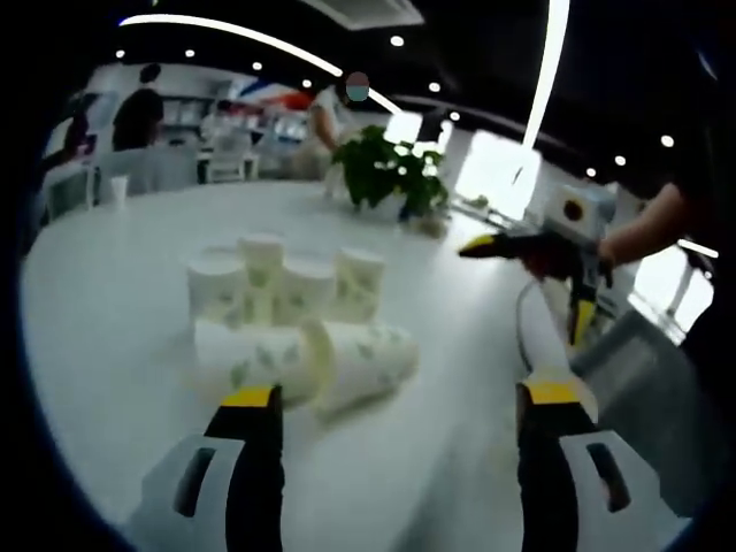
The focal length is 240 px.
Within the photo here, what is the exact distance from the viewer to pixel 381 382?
0.573 ft

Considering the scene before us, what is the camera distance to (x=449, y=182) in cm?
486.3

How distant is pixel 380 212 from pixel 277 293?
1.981ft

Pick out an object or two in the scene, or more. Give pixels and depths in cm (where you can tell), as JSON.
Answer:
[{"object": "worktop", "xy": [104, 288]}, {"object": "cups", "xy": [293, 311], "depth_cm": 18.7}]

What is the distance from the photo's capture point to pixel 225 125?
2420 mm

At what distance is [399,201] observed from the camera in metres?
0.748

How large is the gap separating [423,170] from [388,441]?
714mm

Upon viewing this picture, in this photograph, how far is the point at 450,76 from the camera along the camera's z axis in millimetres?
2848

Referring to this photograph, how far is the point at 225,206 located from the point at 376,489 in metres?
0.692

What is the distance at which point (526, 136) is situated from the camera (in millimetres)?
3568

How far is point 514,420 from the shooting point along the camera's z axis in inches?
8.12

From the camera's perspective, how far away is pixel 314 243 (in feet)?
1.520

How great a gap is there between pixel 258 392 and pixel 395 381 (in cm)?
12.0

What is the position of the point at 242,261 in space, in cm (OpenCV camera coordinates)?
(-12.1, -1.7, 16.9)

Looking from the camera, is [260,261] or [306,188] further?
[306,188]

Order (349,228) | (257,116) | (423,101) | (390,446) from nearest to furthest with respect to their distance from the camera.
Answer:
(390,446) → (349,228) → (257,116) → (423,101)

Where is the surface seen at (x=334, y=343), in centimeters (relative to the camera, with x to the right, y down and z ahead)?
(-3.7, 3.8, 14.9)

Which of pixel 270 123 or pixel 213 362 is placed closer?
pixel 213 362
